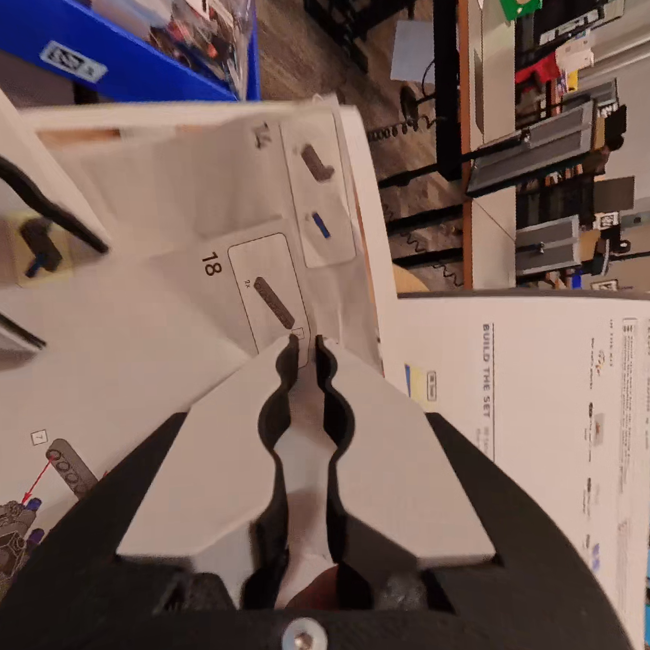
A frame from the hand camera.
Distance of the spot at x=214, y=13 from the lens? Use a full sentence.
From the viewpoint of this photo, the spot at x=214, y=13 is 343 millimeters away.
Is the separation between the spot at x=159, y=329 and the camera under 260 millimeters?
Yes
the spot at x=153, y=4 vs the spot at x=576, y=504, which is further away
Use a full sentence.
In this photo, of the spot at x=153, y=4 and the spot at x=576, y=504, the more distant one is the spot at x=153, y=4.
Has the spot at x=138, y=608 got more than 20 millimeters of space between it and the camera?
Yes
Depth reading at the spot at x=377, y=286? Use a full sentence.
The depth of the spot at x=377, y=286 is 162 millimeters.
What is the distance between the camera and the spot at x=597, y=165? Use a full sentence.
The depth of the spot at x=597, y=165 is 4348 millimeters.
